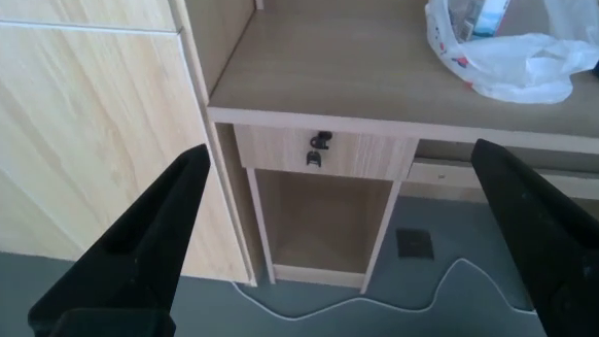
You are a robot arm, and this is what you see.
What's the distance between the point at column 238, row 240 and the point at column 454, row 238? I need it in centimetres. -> 69.7cm
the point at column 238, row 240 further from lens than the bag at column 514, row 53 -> yes
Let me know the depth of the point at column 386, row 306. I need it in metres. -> 0.943m
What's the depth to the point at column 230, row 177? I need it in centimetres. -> 62.3cm
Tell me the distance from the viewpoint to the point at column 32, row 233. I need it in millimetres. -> 846mm
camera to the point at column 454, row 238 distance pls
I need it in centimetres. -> 106.0cm
